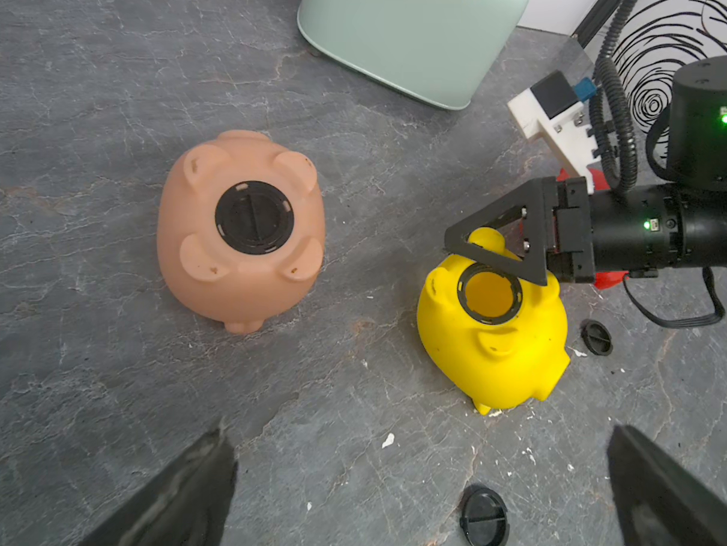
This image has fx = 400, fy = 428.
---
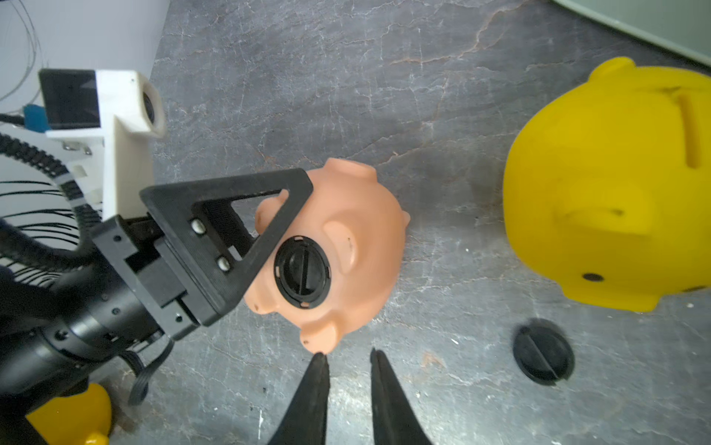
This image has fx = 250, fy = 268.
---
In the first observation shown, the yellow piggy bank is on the right.
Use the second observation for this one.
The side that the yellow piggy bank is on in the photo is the right.
